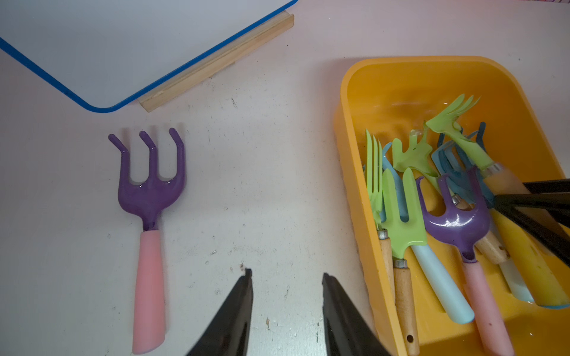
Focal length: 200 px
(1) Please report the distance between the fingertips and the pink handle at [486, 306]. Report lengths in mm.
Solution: 273 millimeters.
